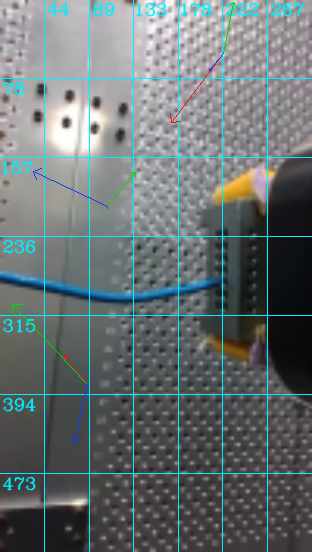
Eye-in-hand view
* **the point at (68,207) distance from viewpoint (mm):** 433
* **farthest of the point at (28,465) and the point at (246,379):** point at (246,379)
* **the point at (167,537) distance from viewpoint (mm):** 465
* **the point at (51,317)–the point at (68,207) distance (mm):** 123
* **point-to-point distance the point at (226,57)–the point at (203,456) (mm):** 495
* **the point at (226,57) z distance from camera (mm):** 495
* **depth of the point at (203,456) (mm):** 480
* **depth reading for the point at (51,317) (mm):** 426
